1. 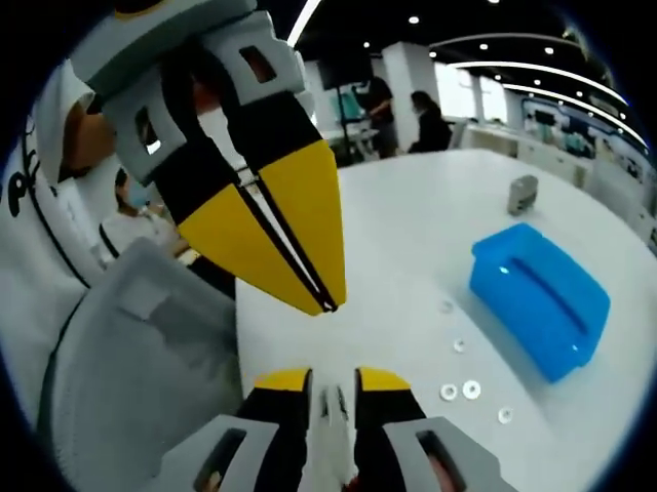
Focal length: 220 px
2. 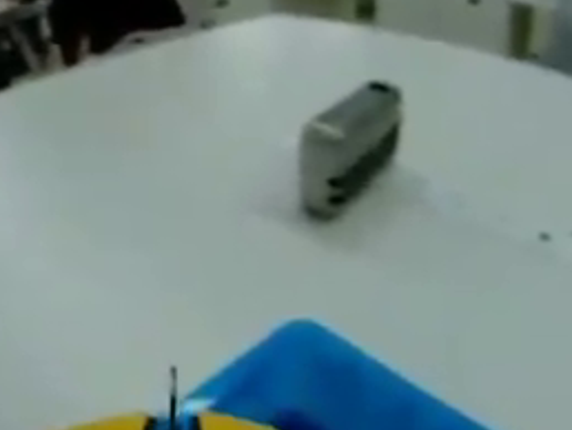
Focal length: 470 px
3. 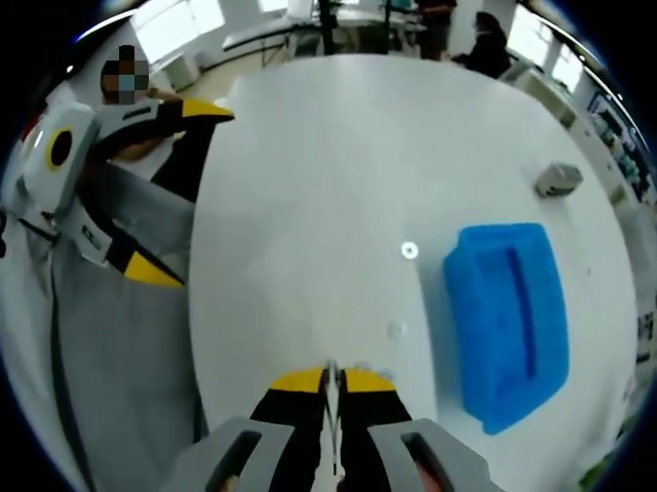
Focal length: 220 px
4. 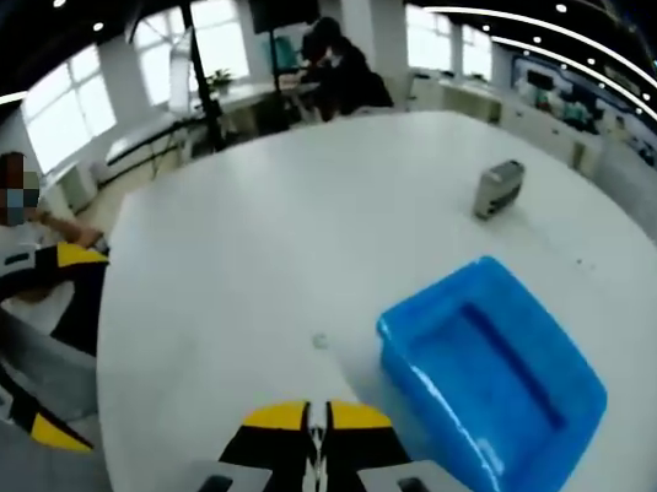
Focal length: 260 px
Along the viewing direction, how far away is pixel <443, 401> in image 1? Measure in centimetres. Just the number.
12.6
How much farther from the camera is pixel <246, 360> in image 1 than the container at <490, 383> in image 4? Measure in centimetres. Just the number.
3.4
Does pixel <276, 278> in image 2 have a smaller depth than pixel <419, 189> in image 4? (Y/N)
Y.
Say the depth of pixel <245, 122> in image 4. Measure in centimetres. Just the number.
234.2
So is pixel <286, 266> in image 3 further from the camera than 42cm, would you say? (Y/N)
N.
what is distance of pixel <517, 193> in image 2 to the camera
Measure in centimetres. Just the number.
36.9
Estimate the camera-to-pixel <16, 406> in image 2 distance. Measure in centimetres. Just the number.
18.1
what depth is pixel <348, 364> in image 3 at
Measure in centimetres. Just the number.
16.6
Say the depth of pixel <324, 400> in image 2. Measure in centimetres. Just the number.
17.7
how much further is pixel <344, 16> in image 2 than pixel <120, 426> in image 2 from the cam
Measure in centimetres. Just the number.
308.5
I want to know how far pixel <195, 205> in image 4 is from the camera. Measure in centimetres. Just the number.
38.3
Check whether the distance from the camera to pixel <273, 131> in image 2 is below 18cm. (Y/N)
N.
